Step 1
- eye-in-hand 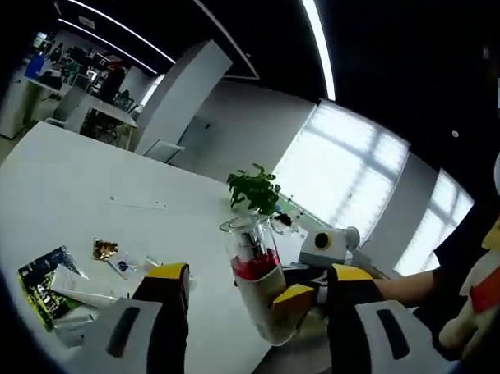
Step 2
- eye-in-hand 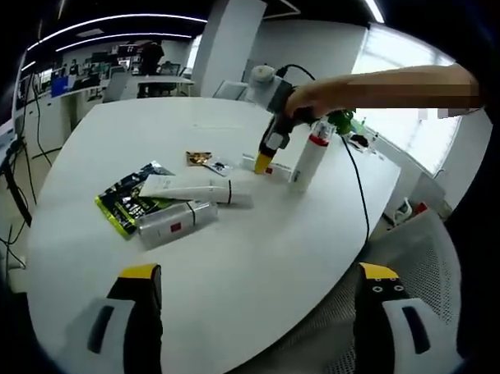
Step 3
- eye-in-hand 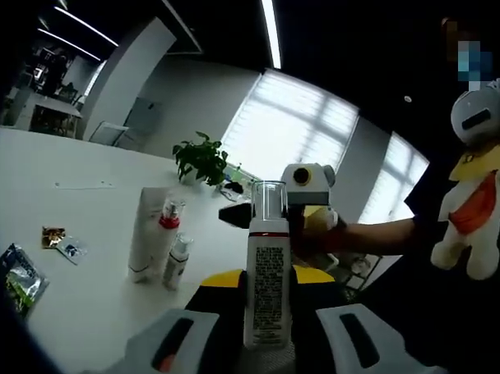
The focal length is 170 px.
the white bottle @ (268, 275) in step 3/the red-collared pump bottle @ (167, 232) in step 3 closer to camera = the white bottle
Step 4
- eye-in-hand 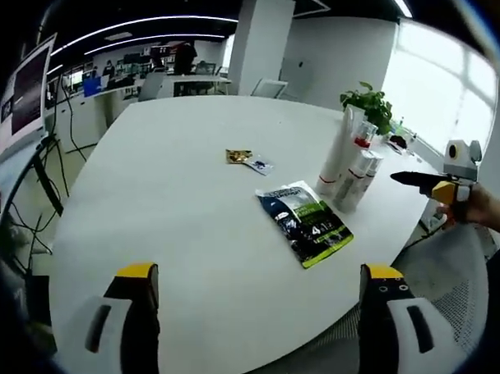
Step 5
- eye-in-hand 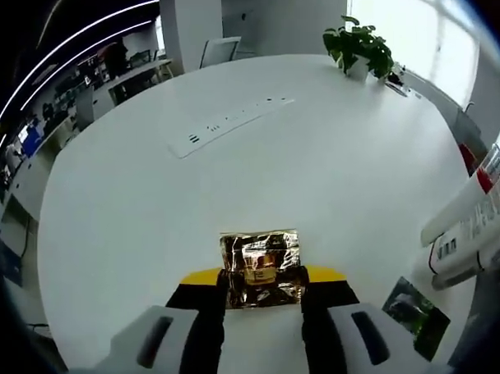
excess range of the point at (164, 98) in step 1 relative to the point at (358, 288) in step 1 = 219 cm
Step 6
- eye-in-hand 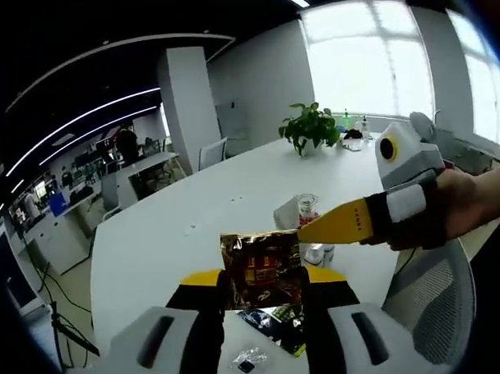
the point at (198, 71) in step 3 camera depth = 270 cm
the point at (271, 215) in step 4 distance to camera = 27 cm
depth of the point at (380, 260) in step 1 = 178 cm
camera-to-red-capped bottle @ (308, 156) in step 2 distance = 35 cm
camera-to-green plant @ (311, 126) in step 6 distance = 90 cm
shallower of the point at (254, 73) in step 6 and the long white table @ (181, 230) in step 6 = the long white table @ (181, 230) in step 6
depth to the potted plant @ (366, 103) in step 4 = 76 cm
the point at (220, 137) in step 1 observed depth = 327 cm
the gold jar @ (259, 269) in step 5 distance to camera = 11 cm
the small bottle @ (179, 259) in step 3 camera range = 25 cm
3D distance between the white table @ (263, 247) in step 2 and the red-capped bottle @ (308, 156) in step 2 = 21 cm
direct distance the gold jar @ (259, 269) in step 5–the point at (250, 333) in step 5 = 7 cm
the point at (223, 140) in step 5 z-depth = 27 cm
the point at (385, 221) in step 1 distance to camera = 186 cm
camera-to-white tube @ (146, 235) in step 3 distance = 23 cm
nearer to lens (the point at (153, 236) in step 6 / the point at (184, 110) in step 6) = the point at (153, 236) in step 6
